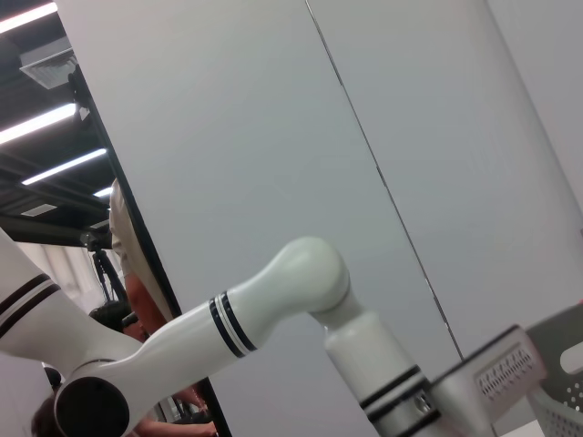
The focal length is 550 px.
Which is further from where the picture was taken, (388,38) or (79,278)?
(79,278)

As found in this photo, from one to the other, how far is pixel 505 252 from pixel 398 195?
19.5cm

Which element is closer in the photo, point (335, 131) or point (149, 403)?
point (149, 403)

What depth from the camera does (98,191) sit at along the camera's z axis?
498.4 cm

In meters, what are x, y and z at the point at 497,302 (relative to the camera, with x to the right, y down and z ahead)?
(0.328, 0.132, 0.909)

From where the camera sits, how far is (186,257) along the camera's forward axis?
38.84 inches

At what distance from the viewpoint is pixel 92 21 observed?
100.9 cm

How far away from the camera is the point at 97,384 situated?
1.684 feet

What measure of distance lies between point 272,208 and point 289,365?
275 millimetres

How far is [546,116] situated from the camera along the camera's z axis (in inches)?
34.42

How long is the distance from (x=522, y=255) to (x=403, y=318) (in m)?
0.22

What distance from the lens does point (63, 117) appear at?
11.896 feet

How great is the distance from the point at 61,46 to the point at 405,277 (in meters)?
2.70

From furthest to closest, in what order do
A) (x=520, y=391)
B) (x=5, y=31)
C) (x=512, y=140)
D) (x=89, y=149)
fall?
1. (x=89, y=149)
2. (x=5, y=31)
3. (x=512, y=140)
4. (x=520, y=391)

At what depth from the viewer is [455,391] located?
17.58 inches

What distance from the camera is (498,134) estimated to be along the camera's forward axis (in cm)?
90.7

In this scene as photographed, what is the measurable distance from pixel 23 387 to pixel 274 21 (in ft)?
8.28

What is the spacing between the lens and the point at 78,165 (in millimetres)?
4504

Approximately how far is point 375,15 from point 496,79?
227 mm

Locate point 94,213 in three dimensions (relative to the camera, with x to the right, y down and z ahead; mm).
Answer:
(-1875, -81, 5137)

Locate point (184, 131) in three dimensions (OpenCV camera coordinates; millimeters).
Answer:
(-200, -162, 986)

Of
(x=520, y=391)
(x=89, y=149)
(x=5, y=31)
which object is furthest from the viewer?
(x=89, y=149)

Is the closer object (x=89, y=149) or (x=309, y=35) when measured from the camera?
(x=309, y=35)
